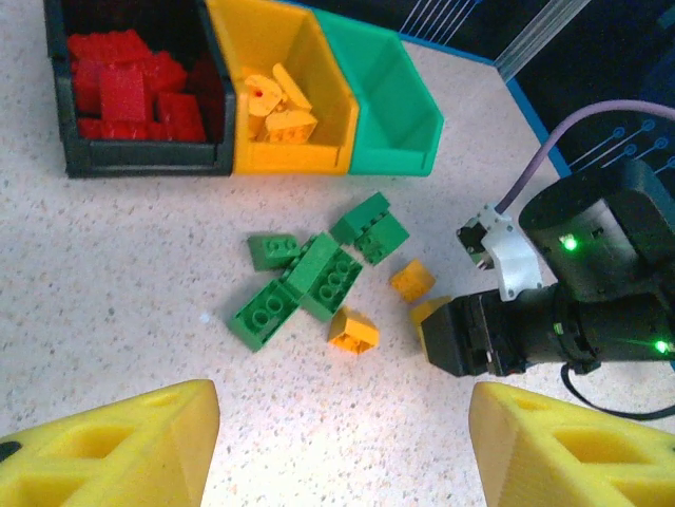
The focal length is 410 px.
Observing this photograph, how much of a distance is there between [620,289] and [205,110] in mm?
336

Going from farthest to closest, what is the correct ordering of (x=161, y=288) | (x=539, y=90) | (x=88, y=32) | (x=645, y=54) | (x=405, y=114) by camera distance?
(x=539, y=90), (x=645, y=54), (x=405, y=114), (x=88, y=32), (x=161, y=288)

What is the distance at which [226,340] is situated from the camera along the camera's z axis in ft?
1.021

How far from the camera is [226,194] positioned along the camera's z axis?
0.372 m

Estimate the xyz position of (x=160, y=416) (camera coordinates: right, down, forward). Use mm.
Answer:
(-31, 29, 72)

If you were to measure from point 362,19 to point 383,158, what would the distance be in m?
0.361

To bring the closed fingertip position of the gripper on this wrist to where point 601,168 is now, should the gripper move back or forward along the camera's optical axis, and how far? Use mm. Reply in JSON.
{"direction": "forward", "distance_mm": 143}

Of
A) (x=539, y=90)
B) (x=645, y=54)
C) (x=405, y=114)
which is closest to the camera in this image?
(x=405, y=114)

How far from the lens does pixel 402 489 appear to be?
0.321 meters

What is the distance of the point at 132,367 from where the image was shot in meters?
0.273

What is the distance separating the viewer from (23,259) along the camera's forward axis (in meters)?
0.272

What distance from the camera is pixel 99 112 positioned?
0.334 meters

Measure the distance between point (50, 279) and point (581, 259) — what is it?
0.336 metres

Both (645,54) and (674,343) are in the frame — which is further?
(645,54)

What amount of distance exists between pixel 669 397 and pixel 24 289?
741 mm

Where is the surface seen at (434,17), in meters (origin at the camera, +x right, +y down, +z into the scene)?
(0.167, -0.408, 0.706)

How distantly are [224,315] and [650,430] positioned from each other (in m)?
0.289

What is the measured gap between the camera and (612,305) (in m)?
0.250

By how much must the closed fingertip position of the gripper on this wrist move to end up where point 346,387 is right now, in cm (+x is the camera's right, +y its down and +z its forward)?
(0.6, 7.7, 24.7)

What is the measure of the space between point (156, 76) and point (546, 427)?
402 mm

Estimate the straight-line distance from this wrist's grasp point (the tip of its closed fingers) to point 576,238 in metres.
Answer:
0.192

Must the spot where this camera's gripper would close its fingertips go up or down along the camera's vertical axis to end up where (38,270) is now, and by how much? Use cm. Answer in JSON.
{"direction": "up", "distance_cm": 2.2}

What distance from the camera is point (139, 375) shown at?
0.273m

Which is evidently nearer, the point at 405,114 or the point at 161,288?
the point at 161,288

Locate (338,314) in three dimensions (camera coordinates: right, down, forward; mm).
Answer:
(1, 53, 354)

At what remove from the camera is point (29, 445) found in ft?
0.207

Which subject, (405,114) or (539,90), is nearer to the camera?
(405,114)
